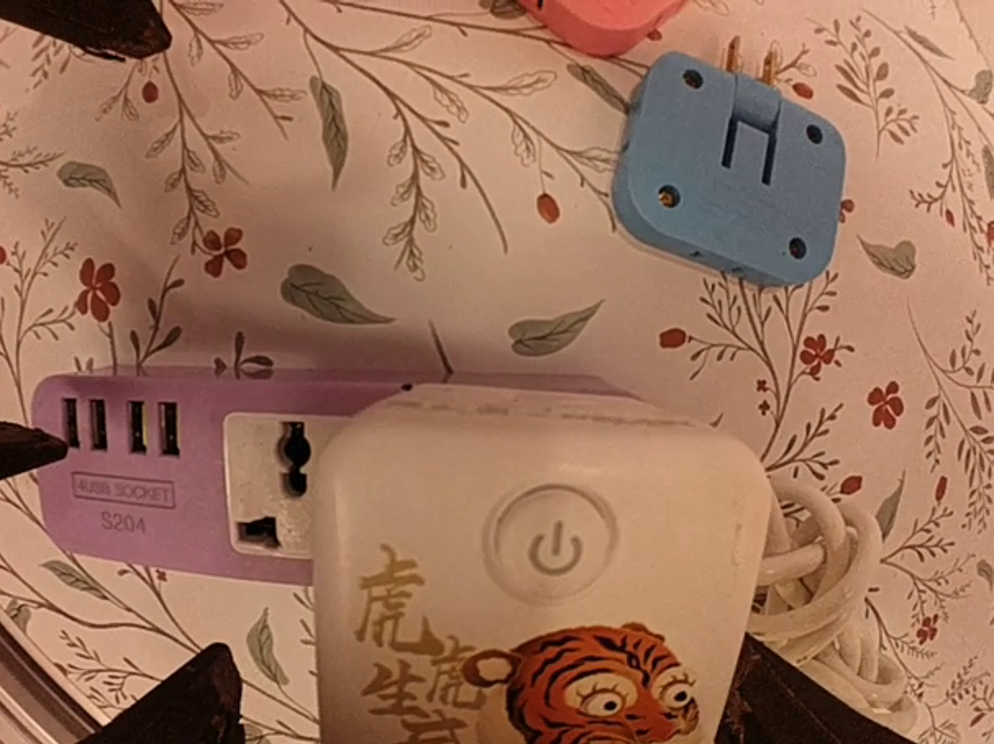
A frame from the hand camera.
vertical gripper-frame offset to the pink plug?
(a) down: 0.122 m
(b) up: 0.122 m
b

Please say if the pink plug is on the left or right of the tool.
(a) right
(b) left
a

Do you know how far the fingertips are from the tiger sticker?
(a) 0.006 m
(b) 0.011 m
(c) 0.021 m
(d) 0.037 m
d

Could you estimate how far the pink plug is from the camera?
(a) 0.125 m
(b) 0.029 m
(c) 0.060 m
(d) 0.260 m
a

